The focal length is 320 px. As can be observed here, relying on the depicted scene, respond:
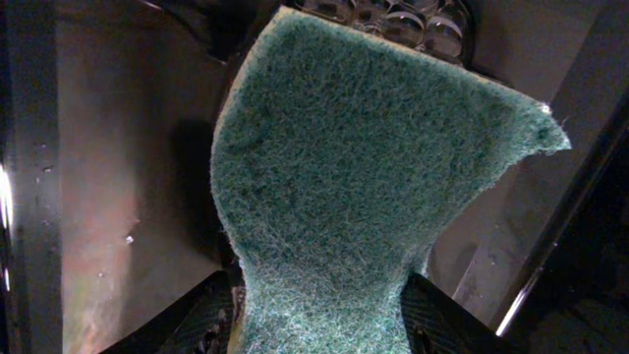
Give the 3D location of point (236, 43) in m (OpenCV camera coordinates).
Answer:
(-0.020, -0.033, 0.079)

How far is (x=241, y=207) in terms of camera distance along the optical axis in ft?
0.24

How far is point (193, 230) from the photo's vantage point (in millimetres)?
97

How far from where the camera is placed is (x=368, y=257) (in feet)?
0.25

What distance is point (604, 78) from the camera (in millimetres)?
97

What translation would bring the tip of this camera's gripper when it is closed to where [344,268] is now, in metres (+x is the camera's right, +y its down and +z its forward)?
(0.008, -0.011, -0.017)

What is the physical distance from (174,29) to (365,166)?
5.6 cm

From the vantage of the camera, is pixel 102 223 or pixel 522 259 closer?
pixel 102 223

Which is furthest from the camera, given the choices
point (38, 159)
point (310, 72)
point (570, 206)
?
point (570, 206)

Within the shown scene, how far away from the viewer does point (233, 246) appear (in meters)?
0.08

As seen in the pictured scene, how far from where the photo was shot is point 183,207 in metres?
0.09

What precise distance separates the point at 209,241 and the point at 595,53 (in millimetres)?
129

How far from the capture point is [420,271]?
0.271ft

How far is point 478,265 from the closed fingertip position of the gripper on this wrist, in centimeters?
6.6

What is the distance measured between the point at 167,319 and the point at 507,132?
0.264 feet

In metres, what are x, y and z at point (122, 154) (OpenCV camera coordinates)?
(-0.052, -0.006, 0.085)

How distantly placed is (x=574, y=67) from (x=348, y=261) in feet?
0.29

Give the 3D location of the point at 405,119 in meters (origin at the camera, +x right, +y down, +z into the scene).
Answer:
(0.018, -0.012, 0.064)

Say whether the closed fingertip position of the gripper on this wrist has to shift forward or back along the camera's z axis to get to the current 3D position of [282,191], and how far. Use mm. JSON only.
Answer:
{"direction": "back", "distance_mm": 26}

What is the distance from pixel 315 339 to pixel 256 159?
0.05 meters

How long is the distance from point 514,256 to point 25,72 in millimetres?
159

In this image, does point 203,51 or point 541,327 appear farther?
point 541,327

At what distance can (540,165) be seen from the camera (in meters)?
0.10

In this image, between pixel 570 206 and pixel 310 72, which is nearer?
pixel 310 72

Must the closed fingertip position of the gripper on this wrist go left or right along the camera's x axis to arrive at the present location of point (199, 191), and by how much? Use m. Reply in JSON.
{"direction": "left", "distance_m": 0.033}

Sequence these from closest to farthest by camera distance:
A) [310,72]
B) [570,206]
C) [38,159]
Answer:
[310,72] < [38,159] < [570,206]

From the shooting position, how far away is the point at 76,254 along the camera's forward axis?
9.4cm
